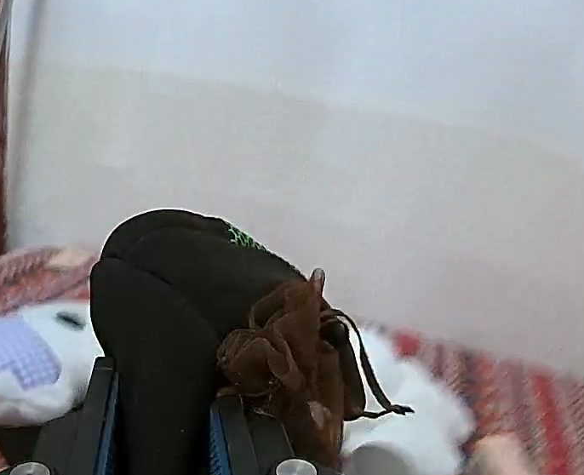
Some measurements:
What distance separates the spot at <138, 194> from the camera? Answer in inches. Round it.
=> approx. 34 inches
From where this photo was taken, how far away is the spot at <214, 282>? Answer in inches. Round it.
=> approx. 4 inches
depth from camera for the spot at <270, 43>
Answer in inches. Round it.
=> approx. 29 inches
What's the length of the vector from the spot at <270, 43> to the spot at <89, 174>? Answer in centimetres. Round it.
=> approx. 38 centimetres
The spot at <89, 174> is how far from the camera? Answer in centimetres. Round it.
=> approx. 87 centimetres
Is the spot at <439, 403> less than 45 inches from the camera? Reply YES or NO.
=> YES
